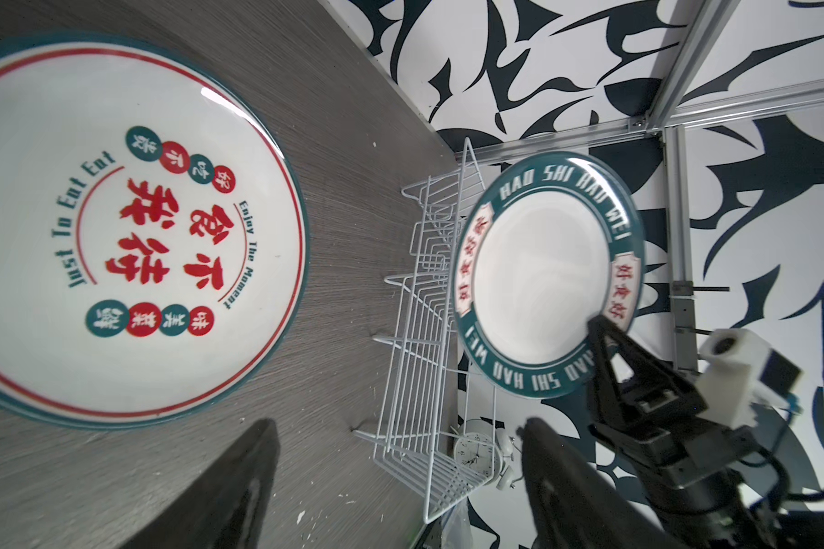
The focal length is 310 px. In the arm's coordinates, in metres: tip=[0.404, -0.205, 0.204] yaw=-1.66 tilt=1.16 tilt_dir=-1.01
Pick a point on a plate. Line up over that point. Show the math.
Plate: pixel (126, 225)
Going straight down, the gripper lands at: (135, 380)
Offset right in the picture ≈ -0.009 m
Offset up in the picture ≈ 0.080 m
Picture right, in the arm's axes = (cos(yaw), sin(yaw)) = (cos(-1.66), sin(-1.66)) = (-0.089, -0.996)
Picture up, in the arm's axes = (-sin(yaw), cos(yaw)) = (0.996, -0.089)
Move = offset right · picture right + offset up · picture up = -0.009 · (-0.089, -0.996) + 0.080 · (0.996, -0.089) = (0.080, 0.002) m
Goal = tip + move = (0.404, -0.205) + (0.080, 0.002) = (0.484, -0.203) m
Distance to move = √(0.080² + 0.002²) = 0.080 m
Lined up before moving (within 0.02 m)? 0.080 ≥ 0.02, so no
